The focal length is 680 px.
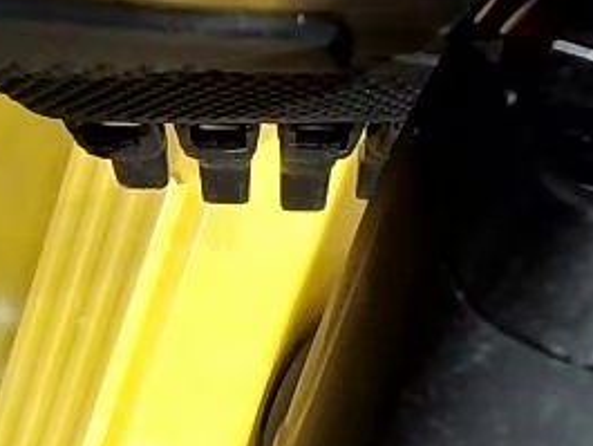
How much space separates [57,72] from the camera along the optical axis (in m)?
0.077

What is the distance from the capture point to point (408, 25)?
6.5 cm

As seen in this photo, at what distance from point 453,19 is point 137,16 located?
29 millimetres

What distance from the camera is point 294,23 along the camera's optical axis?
0.064 metres

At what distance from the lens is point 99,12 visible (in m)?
0.063

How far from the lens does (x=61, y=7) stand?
0.207 ft

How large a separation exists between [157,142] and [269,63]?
2.13 inches

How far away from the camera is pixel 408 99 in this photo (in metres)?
0.083

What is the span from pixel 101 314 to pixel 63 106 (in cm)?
15.7

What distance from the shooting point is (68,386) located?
24.1 cm

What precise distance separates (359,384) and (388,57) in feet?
0.115

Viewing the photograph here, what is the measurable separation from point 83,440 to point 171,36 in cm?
20.8

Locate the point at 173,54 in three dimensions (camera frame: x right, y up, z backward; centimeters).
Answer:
(-1.2, 1.7, -6.8)

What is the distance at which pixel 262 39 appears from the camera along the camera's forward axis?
6.5 centimetres

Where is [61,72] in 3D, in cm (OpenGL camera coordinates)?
(-2.6, 1.7, -7.7)

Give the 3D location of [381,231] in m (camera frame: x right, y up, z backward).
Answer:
(0.009, -0.001, -0.072)

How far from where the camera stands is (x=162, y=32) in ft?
0.214
